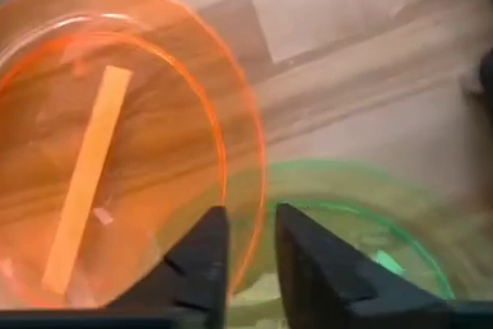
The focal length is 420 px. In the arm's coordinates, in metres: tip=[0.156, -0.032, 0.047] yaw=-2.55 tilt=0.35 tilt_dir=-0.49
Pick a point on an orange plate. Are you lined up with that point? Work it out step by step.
Orange plate: at (27, 152)
Spot straight below the gripper: (266, 187)
Offset right in the image ≈ -0.109 m
Offset up in the image ≈ 0.014 m
Image right, in the arm's axes = (cos(yaw), sin(yaw)) = (cos(-2.55), sin(-2.55)) = (-0.830, -0.558)
Image up, in the arm's axes = (-sin(yaw), cos(yaw)) = (0.558, -0.830)
Move = offset right × image right + offset up × image up = -0.109 × (-0.830, -0.558) + 0.014 × (0.558, -0.830) = (0.098, 0.049) m
New position = tip + move = (0.156, -0.032) + (0.098, 0.049) = (0.254, 0.017) m
Distance to move = √(0.098² + 0.049²) = 0.110 m
Lined up (within 0.02 m)? 0.110 ≥ 0.02, so no
